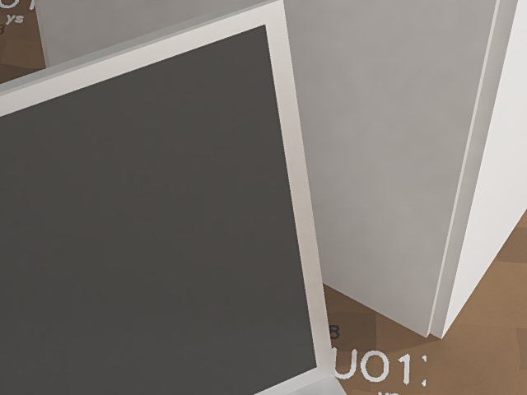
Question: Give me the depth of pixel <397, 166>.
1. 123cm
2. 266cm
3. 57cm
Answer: 3

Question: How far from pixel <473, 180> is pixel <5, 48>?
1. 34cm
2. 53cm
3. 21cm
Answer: 1

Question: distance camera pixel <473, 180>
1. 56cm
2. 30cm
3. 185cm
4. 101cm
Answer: 1

